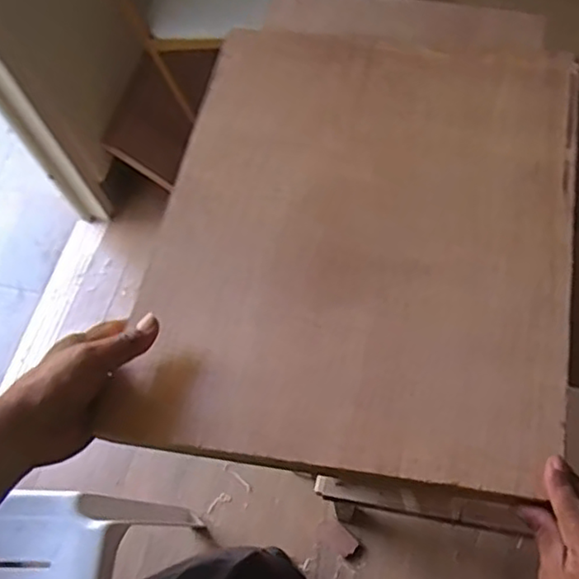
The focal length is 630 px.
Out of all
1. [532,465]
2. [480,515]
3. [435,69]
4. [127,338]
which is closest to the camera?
[532,465]

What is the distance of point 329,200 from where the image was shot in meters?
0.580

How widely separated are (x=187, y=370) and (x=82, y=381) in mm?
80

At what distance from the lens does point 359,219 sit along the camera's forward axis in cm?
56.8

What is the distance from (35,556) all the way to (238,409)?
68.8 centimetres

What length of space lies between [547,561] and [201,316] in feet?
1.089

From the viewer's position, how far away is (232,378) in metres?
0.509

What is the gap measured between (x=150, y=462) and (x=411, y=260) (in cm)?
105.7

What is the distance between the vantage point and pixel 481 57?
24.89 inches

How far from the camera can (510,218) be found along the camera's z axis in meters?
0.547

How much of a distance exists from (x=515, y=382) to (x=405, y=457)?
10.8 cm

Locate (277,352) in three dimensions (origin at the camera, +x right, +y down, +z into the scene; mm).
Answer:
(-9, 52, 516)

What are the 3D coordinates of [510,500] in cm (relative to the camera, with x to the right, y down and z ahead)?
(16.2, 15.5, 43.8)

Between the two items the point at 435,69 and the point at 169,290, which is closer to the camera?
the point at 169,290

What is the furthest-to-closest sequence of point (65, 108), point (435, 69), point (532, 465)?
point (65, 108) > point (435, 69) > point (532, 465)

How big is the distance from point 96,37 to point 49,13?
0.101 metres

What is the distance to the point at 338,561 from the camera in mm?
1234

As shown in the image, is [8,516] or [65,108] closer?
[8,516]

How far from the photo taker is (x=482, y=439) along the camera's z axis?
0.460m

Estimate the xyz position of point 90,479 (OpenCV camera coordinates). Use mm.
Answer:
(-421, 407, 1365)

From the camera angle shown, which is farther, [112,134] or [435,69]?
[112,134]

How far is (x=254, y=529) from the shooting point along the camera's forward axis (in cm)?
128.8

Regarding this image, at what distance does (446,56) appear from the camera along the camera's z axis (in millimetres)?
638
